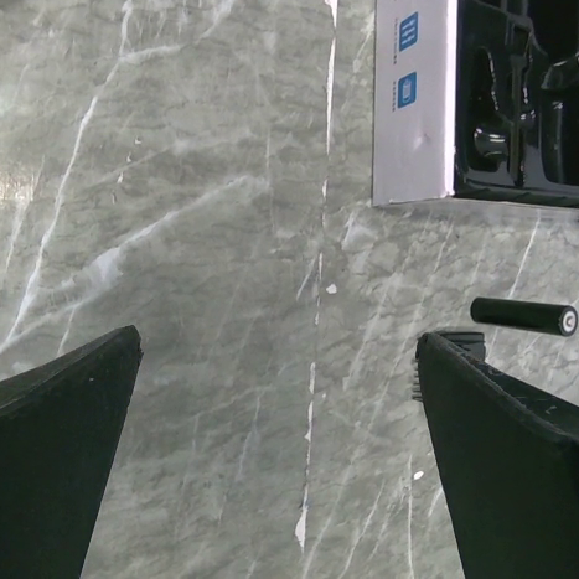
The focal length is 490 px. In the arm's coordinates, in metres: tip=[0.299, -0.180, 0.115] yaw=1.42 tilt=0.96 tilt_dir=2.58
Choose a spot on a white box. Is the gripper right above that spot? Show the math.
White box: at (417, 14)
Where the gripper would land: (183, 315)
Error right in the picture ≈ 0.105 m
Error up in the picture ≈ 0.153 m
Picture right, in the arm's axes = (cos(yaw), sin(yaw)) = (cos(1.42), sin(1.42)) = (0.150, 0.989)
Picture up, in the arm's axes = (-sin(yaw), cos(yaw)) = (-0.989, 0.150)
Move = error right × picture right + error up × picture up = 0.105 × (0.150, 0.989) + 0.153 × (-0.989, 0.150) = (-0.136, 0.127) m
Target = tip + move = (0.299, -0.180) + (-0.136, 0.127) = (0.163, -0.053) m
Length of the move = √((-0.136)² + 0.127²) = 0.186 m
Lined up (within 0.02 m)? 0.186 ≥ 0.02, so no
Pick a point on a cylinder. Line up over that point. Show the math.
Cylinder: at (554, 319)
Where the gripper would land: (183, 315)
Error right in the picture ≈ 0.195 m
Error up in the picture ≈ -0.005 m
Picture right, in the arm's axes = (cos(yaw), sin(yaw)) = (cos(1.42), sin(1.42)) = (0.150, 0.989)
Picture up, in the arm's axes = (-sin(yaw), cos(yaw)) = (-0.989, 0.150)
Move = error right × picture right + error up × picture up = 0.195 × (0.150, 0.989) + (-0.005) × (-0.989, 0.150) = (0.034, 0.192) m
Target = tip + move = (0.299, -0.180) + (0.034, 0.192) = (0.333, 0.012) m
Length of the move = √(0.034² + 0.192²) = 0.195 m
Lined up already (within 0.02 m)? 0.195 ≥ 0.02, so no
